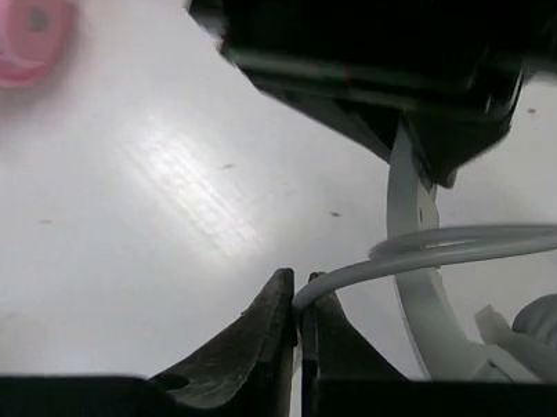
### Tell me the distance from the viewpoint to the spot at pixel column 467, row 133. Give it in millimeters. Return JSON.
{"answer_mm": 114}

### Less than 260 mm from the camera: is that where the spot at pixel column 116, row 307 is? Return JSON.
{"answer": false}

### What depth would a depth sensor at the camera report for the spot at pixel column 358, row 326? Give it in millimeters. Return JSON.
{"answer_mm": 378}

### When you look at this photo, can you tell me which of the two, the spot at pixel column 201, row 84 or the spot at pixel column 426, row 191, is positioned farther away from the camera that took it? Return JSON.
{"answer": "spot at pixel column 201, row 84"}

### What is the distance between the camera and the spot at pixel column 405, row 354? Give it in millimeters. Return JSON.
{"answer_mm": 373}

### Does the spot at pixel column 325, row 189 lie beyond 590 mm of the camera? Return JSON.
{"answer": false}

